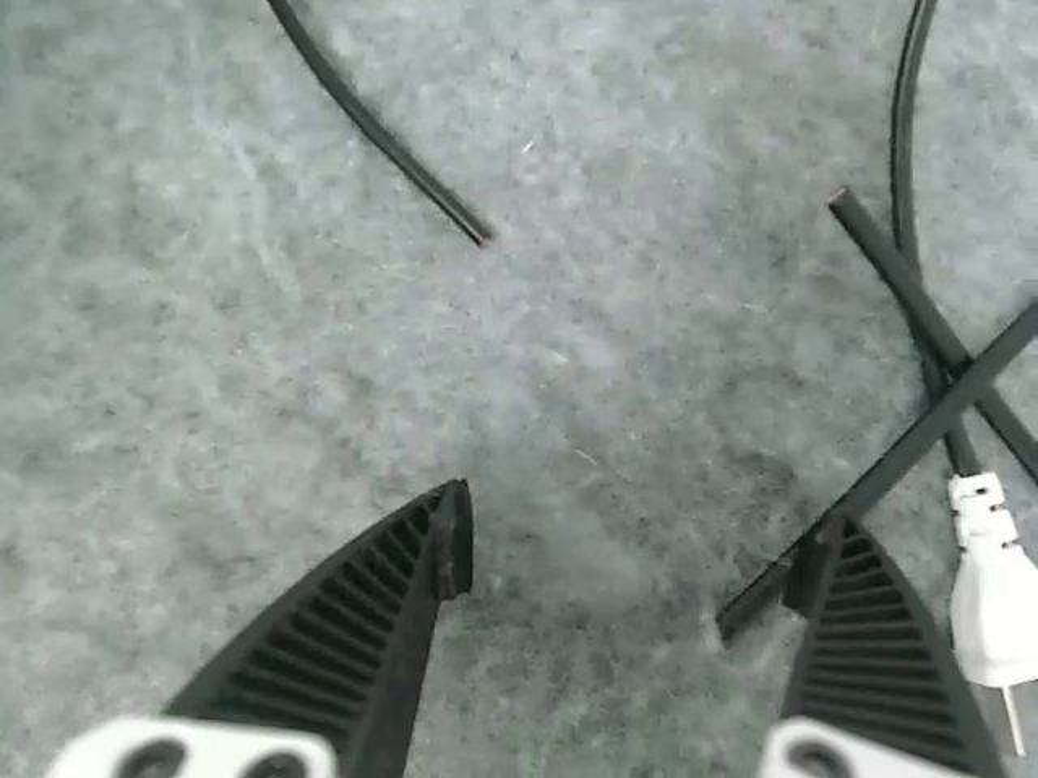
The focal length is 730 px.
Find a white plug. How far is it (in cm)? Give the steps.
Pixel: (988, 576)
Endpoints: (992, 473), (995, 728)
Span in the image = √((995 − 992)² + (728 − 473)²) = 255 px
True span ≈ 4.8 cm
Depth = focal length × true span / span in the image = 730 × 4.8 / 255 = 13.7 cm
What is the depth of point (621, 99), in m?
0.153
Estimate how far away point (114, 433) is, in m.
0.133
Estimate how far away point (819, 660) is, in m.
0.090
